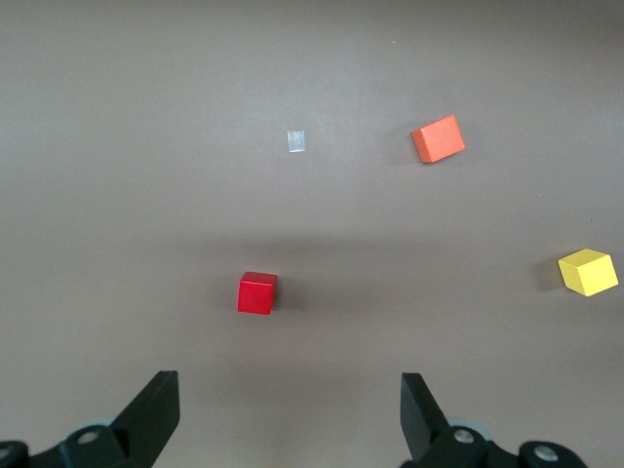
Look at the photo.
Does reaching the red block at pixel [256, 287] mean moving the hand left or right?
left
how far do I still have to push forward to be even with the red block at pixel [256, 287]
0.380 m
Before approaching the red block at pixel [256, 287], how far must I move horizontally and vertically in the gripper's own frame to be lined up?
0.074 m left; 0.042 m down
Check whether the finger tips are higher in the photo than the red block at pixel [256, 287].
no
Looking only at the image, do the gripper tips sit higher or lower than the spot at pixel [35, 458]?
higher
